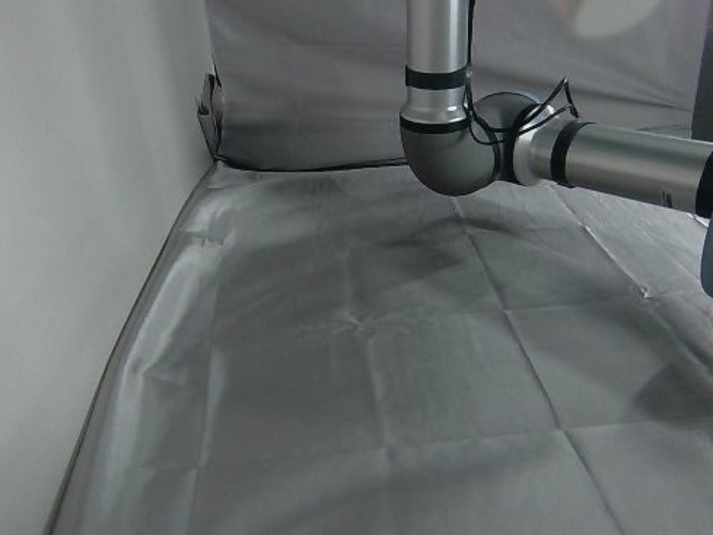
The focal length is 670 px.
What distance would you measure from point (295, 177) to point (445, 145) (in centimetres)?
41.2

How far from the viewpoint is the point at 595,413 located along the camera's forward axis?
27.06 inches

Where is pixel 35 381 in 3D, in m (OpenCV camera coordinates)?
(-0.269, 0.095, 0.554)

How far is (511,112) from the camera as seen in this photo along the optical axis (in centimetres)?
93.6

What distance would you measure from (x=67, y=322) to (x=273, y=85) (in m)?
0.786

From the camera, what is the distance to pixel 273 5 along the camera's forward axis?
1.216 metres

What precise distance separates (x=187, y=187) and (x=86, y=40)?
37.2 cm

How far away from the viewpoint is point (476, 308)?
2.794ft

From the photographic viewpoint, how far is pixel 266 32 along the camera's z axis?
1.241 m

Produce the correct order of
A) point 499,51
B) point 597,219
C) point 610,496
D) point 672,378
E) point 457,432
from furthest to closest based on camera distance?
point 499,51
point 597,219
point 672,378
point 457,432
point 610,496

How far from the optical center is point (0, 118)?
0.521m

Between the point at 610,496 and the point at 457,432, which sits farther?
the point at 457,432

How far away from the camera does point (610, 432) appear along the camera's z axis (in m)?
0.666

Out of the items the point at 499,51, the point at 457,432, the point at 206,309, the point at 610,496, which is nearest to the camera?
the point at 610,496

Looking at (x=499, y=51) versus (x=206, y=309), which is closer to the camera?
(x=206, y=309)

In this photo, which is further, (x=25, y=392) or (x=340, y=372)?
(x=340, y=372)

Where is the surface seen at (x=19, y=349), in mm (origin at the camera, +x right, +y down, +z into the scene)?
(-272, 66, 532)

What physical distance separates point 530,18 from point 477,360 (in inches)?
29.62

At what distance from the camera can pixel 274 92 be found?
50.81 inches

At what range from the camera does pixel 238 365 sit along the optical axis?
753 millimetres

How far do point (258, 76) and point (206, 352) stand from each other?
69.0cm

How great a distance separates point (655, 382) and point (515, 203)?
0.448 metres

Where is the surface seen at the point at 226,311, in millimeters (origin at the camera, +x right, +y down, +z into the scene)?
(-163, 55, 842)
